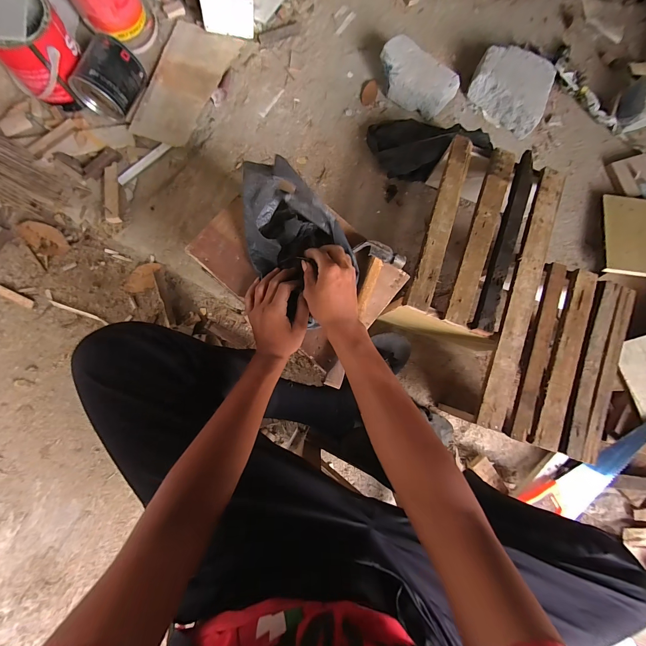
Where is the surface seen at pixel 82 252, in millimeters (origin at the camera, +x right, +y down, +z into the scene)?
(-577, -168, 711)

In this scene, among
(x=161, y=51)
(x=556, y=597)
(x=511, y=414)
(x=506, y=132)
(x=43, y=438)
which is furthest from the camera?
(x=506, y=132)

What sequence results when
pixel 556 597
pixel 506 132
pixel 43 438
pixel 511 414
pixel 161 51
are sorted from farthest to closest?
1. pixel 506 132
2. pixel 161 51
3. pixel 43 438
4. pixel 511 414
5. pixel 556 597

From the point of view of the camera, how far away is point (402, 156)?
0.703 meters

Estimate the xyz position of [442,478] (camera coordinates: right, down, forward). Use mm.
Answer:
(122, 158, 301)

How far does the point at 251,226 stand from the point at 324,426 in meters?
0.400

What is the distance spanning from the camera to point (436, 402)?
74.5 centimetres

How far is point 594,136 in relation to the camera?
2.758ft

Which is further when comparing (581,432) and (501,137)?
(501,137)

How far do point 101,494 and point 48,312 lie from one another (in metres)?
0.433

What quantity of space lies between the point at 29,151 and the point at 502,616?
1.081 m

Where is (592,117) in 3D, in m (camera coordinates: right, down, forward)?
(0.770, -0.586, 0.846)

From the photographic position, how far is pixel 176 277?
718mm

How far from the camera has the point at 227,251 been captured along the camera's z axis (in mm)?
499

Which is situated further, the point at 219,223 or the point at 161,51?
the point at 161,51

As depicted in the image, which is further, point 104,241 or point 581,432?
point 104,241

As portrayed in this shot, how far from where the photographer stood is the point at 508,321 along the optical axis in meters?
0.584

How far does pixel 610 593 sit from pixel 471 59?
1.168 metres

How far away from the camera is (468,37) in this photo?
32.33 inches

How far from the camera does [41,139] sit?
0.678 m

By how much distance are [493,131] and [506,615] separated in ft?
3.393

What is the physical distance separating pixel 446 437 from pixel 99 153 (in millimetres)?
1063

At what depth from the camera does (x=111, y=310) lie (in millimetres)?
708
